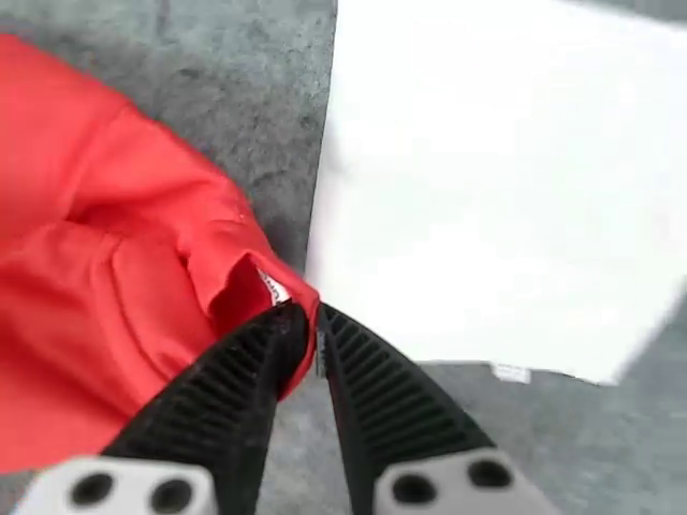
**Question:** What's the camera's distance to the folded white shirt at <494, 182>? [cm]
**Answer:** 19 cm.

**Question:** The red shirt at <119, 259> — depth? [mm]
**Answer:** 170 mm.

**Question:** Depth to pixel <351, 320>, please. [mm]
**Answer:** 127 mm.

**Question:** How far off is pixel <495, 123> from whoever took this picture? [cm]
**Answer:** 18 cm.

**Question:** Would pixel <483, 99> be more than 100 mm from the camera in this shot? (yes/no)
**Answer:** Yes.

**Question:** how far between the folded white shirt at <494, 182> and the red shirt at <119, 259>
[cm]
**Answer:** 14 cm.

